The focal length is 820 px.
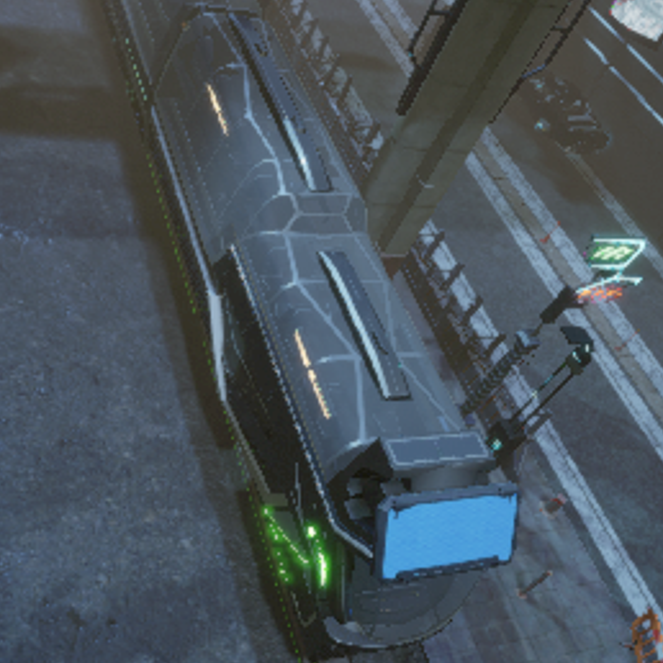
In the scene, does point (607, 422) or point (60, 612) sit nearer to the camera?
point (60, 612)

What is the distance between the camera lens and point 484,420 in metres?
21.2

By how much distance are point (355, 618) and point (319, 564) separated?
1101 millimetres

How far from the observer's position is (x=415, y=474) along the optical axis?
13166mm

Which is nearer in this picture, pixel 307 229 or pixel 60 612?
pixel 60 612

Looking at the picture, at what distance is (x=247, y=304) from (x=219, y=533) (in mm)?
5054

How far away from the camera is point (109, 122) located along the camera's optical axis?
2490 cm

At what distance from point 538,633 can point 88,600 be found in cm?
910

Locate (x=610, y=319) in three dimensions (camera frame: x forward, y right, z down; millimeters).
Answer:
(26169, 8016, -484)

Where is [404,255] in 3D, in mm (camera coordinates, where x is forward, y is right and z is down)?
(22357, 1766, -2100)

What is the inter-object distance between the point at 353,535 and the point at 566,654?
23.6 feet

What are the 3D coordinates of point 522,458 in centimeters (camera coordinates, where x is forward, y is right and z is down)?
(2103, 436, 295)

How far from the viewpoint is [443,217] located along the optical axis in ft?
86.5

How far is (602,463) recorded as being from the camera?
22033mm

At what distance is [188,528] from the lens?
1750 centimetres

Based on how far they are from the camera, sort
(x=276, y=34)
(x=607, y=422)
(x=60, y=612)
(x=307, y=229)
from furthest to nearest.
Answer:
(x=276, y=34), (x=607, y=422), (x=307, y=229), (x=60, y=612)

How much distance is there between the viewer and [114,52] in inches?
1079

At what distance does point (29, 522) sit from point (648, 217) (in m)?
23.2

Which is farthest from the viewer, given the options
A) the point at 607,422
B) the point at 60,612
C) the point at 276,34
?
the point at 276,34

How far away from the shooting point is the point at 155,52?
23.1 metres

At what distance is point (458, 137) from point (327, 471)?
9.11 metres

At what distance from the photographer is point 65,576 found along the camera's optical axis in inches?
621
